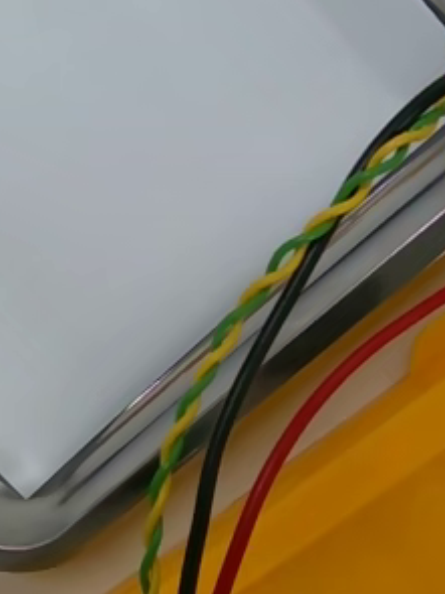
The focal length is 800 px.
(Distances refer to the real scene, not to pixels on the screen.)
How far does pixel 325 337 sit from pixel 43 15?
0.134m

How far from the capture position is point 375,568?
29.3 centimetres

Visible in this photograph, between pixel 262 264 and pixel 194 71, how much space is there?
2.57 inches

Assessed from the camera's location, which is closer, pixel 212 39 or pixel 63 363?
pixel 212 39

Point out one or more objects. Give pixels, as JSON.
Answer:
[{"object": "cable", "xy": [319, 399]}]

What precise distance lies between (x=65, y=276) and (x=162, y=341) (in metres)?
0.040

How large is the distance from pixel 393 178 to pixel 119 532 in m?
0.160

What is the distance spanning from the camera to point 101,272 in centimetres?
27.2

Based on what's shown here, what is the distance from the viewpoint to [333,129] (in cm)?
26.3

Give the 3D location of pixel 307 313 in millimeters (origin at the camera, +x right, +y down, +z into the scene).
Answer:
(26, 5, 251)

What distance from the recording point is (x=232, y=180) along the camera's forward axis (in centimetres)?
26.6

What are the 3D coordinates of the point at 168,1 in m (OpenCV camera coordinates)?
(-0.017, -0.091, 0.256)

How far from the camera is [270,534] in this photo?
0.222 meters

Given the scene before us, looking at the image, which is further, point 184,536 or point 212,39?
point 184,536

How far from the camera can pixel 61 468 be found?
0.935 feet

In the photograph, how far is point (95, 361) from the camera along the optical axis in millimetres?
279

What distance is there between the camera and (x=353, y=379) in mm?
283

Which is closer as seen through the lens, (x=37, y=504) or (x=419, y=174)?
(x=419, y=174)
